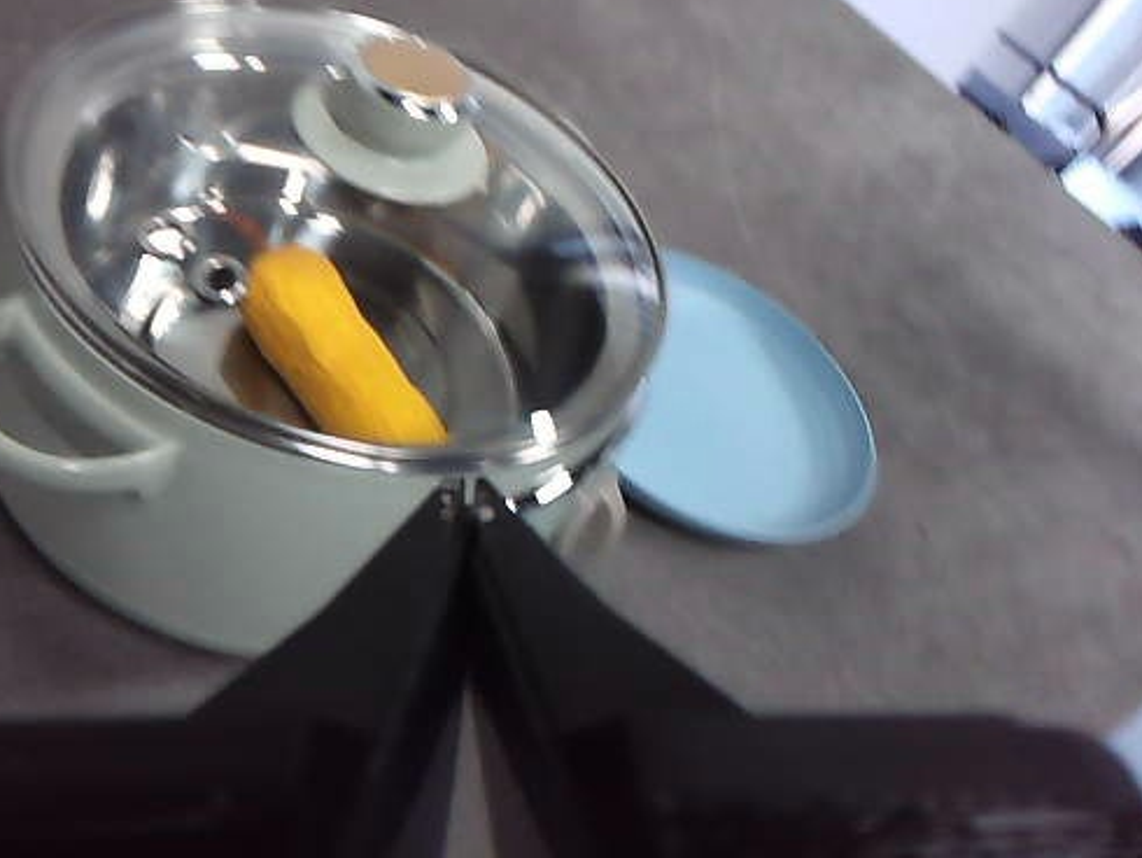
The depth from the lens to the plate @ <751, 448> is 22 inches.
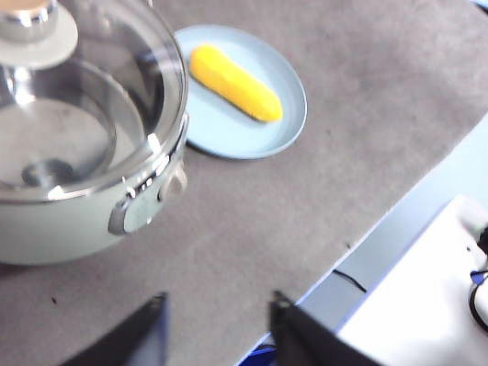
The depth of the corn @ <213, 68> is 19 inches.
